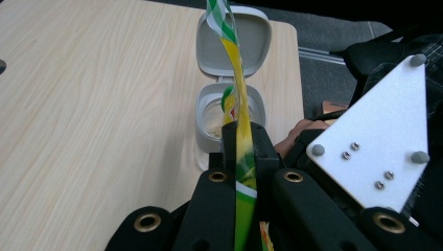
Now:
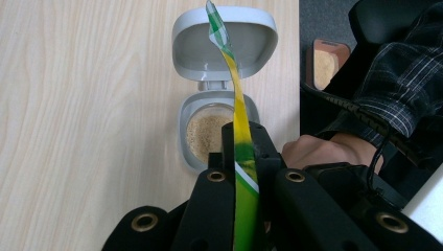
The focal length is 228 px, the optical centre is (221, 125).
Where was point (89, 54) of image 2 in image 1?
[129, 79]
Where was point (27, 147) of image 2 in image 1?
[67, 143]
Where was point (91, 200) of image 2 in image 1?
[110, 191]
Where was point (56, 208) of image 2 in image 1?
[79, 196]
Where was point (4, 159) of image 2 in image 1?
[47, 151]
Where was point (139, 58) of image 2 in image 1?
[167, 82]
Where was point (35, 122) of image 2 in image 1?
[77, 124]
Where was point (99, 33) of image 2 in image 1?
[139, 65]
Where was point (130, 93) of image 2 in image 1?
[157, 107]
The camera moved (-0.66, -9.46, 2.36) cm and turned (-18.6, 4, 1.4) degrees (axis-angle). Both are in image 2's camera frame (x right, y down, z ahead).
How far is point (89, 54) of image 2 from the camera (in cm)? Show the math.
In image 1: (129, 79)
Lens distortion: small
Without the rotation = (129, 79) rotated by (18.6, -4, -1.4) degrees = (94, -7)
Shift in y = -7 - 54 = -61 px
Pixels from centre = -7 - 125 = -132 px
Depth = (focal length × move down - pixels from centre × move ahead) / shift = (228 × (-9.46) - (-132) × 2.36) / (-61) = (-2156.88 - (-311.52)) / (-61) = -1845.36 / (-61) = 30.3 cm
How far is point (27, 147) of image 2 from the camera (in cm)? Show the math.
In image 1: (67, 143)
Lens distortion: small
Without the rotation = (67, 143) rotated by (18.6, -4, -1.4) degrees = (38, 71)
Shift in y = 71 - 147 = -76 px
Pixels from centre = 71 - 125 = -54 px
Depth = (focal length × move down - pixels from centre × move ahead) / shift = (228 × (-9.46) - (-54) × 2.36) / (-76) = (-2156.88 - (-127.44)) / (-76) = -2029.44 / (-76) = 26.7 cm
